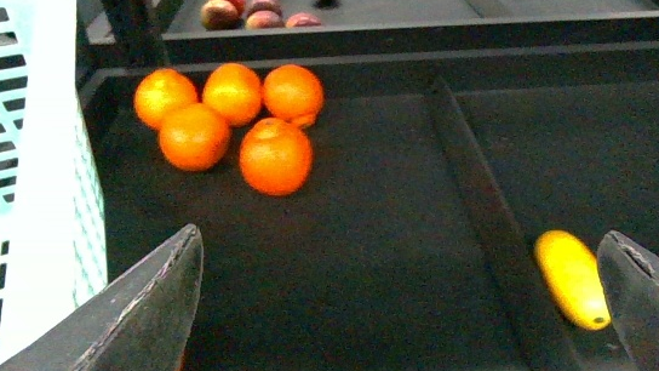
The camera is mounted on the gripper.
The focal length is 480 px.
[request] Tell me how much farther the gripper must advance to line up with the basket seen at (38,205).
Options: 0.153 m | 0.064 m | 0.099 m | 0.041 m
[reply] 0.064 m
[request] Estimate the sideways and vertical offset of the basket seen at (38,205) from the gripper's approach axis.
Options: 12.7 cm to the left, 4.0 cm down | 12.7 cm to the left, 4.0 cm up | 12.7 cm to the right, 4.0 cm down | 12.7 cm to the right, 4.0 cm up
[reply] 12.7 cm to the left, 4.0 cm down
